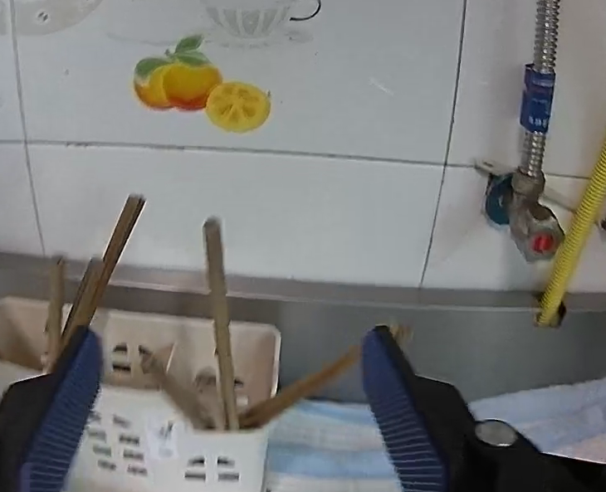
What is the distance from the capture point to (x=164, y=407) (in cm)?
27.0

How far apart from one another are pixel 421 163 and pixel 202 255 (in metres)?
0.188

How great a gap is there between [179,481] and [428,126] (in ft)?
0.995

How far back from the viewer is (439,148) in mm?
363

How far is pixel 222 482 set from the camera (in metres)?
0.320

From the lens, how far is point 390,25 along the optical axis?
31.9cm

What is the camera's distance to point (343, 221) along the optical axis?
0.396 meters

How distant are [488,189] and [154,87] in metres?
0.262

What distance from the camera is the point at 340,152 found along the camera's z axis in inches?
14.44

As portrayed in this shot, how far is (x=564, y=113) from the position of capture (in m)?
0.346

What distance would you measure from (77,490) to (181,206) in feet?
0.792

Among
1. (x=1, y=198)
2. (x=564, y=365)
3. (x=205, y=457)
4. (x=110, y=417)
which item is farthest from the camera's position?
(x=564, y=365)

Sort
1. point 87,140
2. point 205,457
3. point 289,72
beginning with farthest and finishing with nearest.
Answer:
point 87,140, point 289,72, point 205,457

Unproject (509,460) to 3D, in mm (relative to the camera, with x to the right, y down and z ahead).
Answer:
(37, 38, 80)

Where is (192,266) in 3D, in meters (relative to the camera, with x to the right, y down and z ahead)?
(-0.092, 0.018, 0.420)

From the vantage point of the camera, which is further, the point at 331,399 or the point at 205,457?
the point at 331,399

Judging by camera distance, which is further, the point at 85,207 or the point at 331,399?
the point at 331,399

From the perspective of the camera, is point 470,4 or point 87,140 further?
point 87,140

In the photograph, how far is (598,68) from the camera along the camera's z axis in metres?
0.325

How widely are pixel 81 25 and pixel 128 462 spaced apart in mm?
309

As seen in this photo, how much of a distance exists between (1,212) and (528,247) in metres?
0.427

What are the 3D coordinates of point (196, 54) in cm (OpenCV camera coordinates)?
(-7.2, -13.3, 33.1)

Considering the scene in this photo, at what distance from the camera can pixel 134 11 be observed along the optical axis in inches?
12.35
